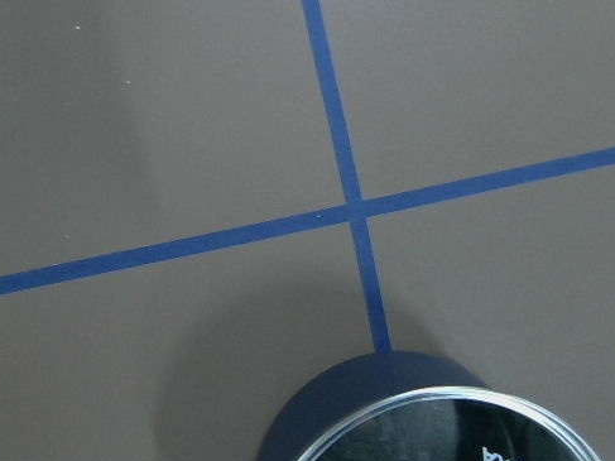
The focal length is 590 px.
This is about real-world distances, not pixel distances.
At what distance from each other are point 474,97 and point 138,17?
0.201 meters

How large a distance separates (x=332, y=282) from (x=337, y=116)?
9.7cm

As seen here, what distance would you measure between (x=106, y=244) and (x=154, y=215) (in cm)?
3.1

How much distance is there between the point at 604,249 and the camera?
0.368m

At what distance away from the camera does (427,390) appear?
0.267 m

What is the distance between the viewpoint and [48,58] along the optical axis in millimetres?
318

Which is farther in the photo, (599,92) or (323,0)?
(599,92)

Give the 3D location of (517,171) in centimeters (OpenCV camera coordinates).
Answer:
(12.6, -3.6, 35.7)

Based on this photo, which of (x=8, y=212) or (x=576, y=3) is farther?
(x=576, y=3)

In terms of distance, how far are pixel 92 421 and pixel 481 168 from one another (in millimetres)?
270

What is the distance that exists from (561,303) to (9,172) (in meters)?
0.333

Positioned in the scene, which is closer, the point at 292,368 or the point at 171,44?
the point at 171,44

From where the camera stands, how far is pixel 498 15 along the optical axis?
13.74 inches

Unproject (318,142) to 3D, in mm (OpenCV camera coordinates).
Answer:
(7, -52, 340)

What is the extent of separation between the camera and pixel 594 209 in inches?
14.38

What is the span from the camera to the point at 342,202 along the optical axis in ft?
1.131

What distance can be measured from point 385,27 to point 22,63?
0.208m

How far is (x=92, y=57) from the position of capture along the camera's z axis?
1.052ft

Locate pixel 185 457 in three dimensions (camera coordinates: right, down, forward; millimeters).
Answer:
(-71, 132, 343)

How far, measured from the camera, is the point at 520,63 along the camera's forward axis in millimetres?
353

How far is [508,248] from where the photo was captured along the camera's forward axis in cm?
36.0
